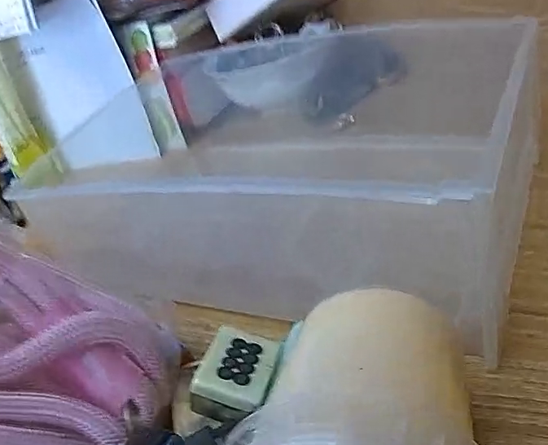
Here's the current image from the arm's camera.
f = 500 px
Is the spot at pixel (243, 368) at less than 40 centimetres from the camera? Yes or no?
yes
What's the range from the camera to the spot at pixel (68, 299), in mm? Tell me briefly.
The range from the camera to the spot at pixel (68, 299) is 174 millimetres.
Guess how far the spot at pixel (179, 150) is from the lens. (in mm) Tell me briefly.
The estimated depth of the spot at pixel (179, 150) from the camera is 405 millimetres.
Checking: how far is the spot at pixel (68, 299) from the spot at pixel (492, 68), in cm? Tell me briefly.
Going straight from the spot at pixel (68, 299) to the spot at pixel (492, 68) covers 23.1 centimetres.
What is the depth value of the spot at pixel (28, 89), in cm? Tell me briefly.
Seen from the camera, the spot at pixel (28, 89) lies at a depth of 43.0 centimetres.
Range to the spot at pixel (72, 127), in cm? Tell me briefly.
In this image, the depth of the spot at pixel (72, 127) is roughly 43.8 centimetres.
